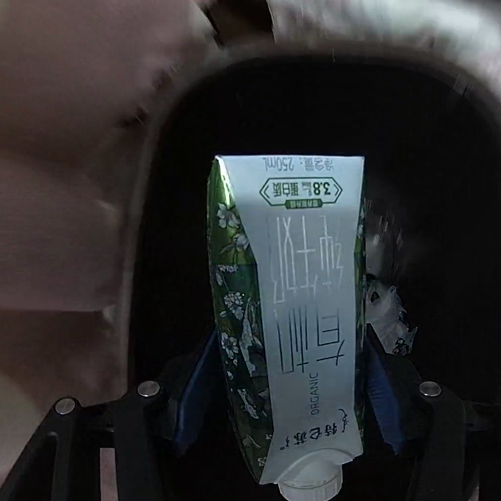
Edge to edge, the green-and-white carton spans 1.7 inches.
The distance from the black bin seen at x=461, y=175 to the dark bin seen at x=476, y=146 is 1.3 inches.
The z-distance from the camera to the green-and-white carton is 3.1 inches.
